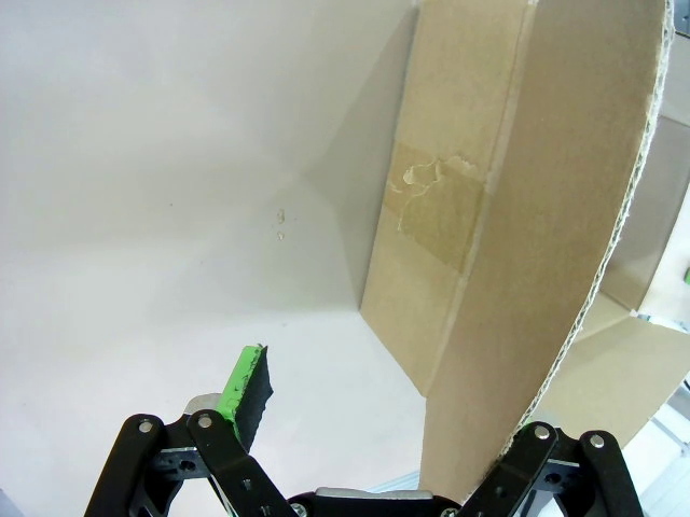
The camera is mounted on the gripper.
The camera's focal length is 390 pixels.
distance from camera to pixel [102, 93]: 17.3 cm
pixel [314, 445] distance from lens: 40.5 cm
distance from camera to pixel [206, 113]: 20.7 cm
pixel [29, 389] camera depth: 22.9 cm
straight-line distance pixel [222, 159] to pixel [206, 113]: 3.1 cm
pixel [361, 357] vs pixel [222, 159] farther: Pixel [361, 357]
